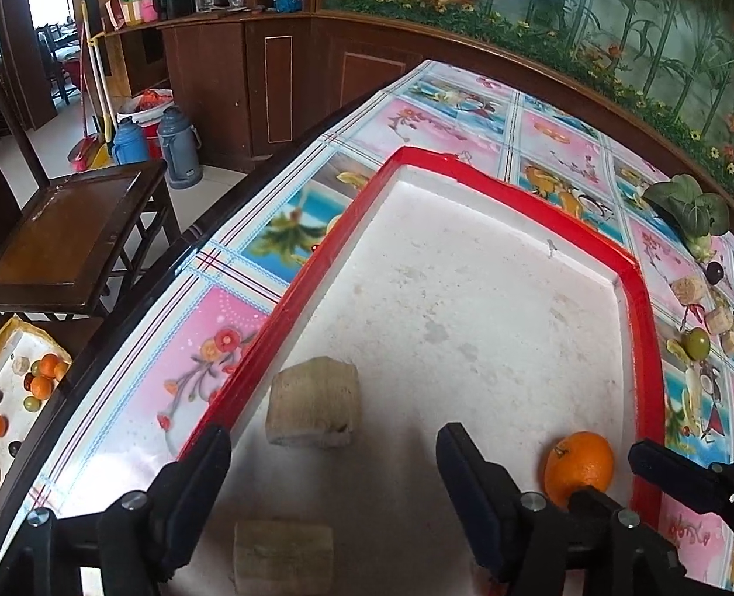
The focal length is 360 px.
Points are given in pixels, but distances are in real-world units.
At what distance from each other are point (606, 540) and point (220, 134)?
5.306ft

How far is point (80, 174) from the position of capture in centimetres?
64.3

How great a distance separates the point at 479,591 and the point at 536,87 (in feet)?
4.15

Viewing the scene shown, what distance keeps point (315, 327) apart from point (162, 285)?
0.272 feet

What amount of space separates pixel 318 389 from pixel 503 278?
0.14 m

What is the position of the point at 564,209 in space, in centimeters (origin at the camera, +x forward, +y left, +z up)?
(28.7, -18.2, 8.4)

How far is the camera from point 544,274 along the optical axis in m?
0.22

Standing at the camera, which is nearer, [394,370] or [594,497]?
[594,497]

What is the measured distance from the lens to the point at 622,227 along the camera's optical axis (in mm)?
297

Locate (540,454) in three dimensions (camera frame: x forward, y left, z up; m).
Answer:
(0.146, -0.085, -0.072)

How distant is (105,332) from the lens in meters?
0.14

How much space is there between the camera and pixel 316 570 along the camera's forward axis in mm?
88

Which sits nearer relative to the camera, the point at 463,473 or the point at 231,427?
the point at 463,473

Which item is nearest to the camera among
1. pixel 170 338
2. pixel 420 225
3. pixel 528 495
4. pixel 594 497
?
pixel 528 495

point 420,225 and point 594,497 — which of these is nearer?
point 594,497

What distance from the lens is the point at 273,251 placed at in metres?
0.19

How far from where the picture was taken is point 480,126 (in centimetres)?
36.0

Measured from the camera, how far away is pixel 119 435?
0.381 feet

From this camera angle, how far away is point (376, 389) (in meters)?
0.15

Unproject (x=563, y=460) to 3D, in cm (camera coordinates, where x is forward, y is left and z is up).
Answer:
(11.8, -8.1, -6.2)

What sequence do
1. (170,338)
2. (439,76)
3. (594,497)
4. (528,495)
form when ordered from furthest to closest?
(439,76)
(170,338)
(594,497)
(528,495)

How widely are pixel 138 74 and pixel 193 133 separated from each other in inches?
26.14

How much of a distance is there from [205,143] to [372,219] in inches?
58.97
